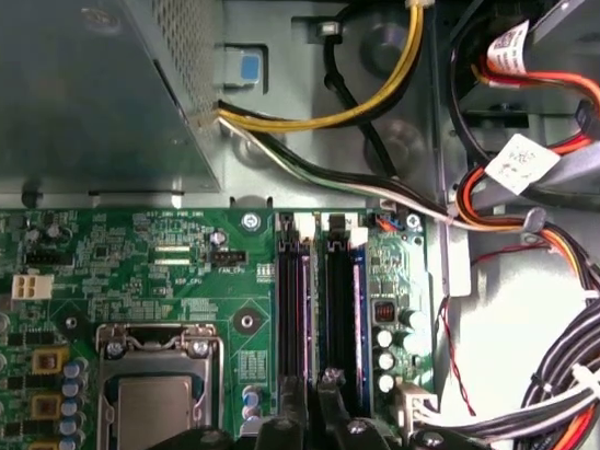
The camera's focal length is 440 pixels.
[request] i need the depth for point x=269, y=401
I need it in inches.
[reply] 7.2 in
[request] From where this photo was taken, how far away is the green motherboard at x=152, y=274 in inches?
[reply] 7.4 in
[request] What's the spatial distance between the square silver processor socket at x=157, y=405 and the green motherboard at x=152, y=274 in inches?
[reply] 2.1 in
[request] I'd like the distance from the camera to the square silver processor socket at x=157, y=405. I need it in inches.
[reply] 6.9 in
